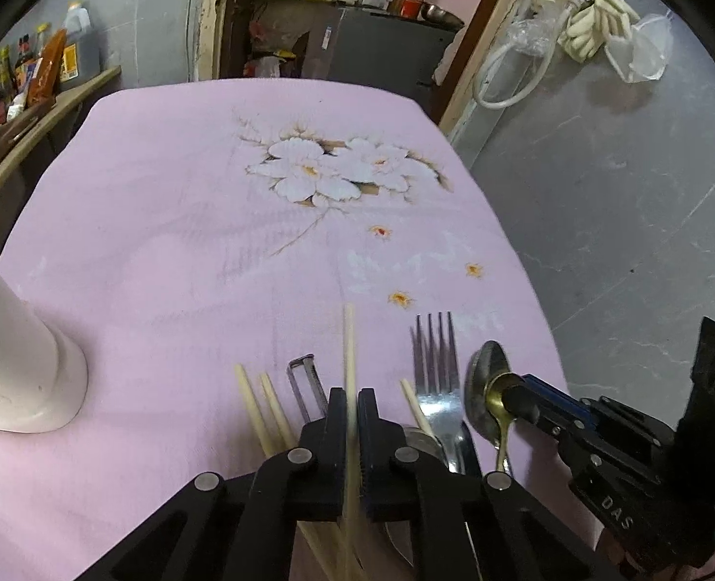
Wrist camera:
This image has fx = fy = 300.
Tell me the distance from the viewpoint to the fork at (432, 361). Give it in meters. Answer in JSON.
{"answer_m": 0.161}

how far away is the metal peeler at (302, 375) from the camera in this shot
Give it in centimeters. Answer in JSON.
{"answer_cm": 13.8}

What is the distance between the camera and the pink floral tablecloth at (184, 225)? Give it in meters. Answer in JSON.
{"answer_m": 0.173}

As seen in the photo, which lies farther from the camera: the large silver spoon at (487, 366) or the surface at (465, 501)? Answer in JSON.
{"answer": "large silver spoon at (487, 366)"}

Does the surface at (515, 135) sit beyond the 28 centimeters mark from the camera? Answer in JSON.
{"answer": true}

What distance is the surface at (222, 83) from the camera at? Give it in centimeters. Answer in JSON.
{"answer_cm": 30.3}

